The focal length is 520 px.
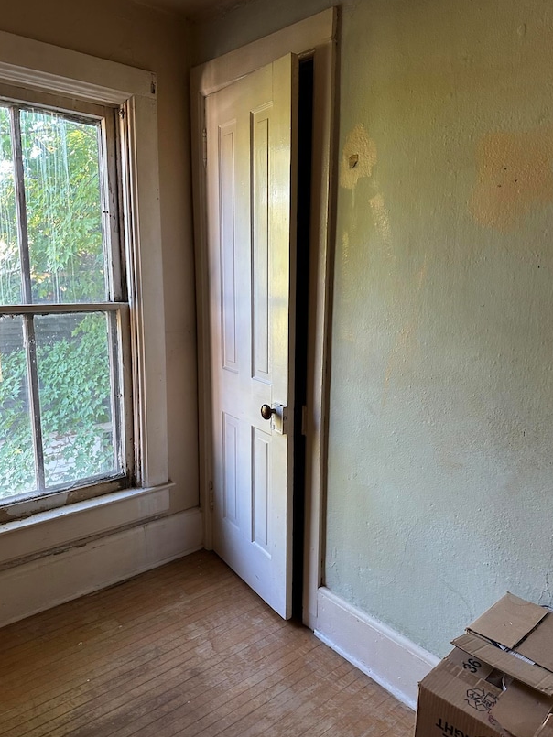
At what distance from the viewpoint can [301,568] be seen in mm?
2125

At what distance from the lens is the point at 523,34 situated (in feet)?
4.20

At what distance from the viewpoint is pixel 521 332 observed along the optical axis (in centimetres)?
135

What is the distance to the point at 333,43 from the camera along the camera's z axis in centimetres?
171

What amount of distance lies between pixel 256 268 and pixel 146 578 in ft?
5.04

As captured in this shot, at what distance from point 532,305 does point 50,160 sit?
186 centimetres

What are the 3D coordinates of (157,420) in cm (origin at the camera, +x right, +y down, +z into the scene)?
(-56, 25, 246)

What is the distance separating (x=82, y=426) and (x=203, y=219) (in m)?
1.08

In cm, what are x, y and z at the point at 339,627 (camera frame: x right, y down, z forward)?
(24, 98, 196)

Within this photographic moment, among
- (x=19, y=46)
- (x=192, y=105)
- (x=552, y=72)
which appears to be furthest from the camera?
(x=192, y=105)

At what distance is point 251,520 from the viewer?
7.54ft

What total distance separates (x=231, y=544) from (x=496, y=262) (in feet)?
5.80

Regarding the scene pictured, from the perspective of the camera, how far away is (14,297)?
2063mm

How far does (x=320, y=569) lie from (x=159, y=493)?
2.96 ft

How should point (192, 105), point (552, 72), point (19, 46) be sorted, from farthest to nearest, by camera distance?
point (192, 105)
point (19, 46)
point (552, 72)

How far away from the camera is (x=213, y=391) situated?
8.19ft

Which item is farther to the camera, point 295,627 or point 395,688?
point 295,627

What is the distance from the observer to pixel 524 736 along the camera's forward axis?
1.01 meters

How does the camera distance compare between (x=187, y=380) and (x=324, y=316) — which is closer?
(x=324, y=316)

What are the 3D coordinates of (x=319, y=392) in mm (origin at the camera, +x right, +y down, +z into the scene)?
(158, 88, 1930)

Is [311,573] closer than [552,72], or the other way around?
[552,72]

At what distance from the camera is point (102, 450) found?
94.4 inches

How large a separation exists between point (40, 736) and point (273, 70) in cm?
234
